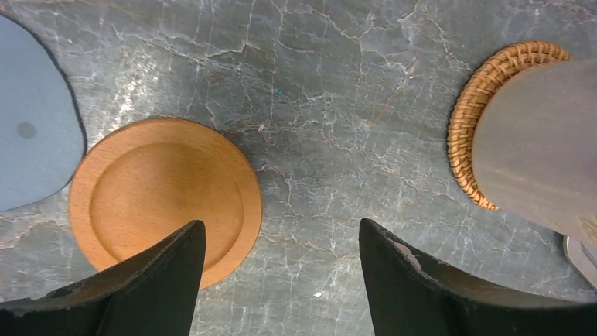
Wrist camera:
(1) To blur out the wooden coaster at (165, 174) for privacy, which half of the image can stay sharp, right or left?
a: left b: right
Solution: b: right
(2) If the robot shifts sideways to the camera's left, does it go away from or toward the wooden coaster at (165, 174)?
a: toward b: away from
Solution: a: toward
(3) If only the blue-grey disc at (18, 145) can be moved, which way, right or left, should it go in the camera image to line up with the gripper?
a: left b: right
Solution: b: right
(4) Is the wicker coaster at (524, 54) most distant from the left or right edge of the photo?
a: left b: right
Solution: a: left
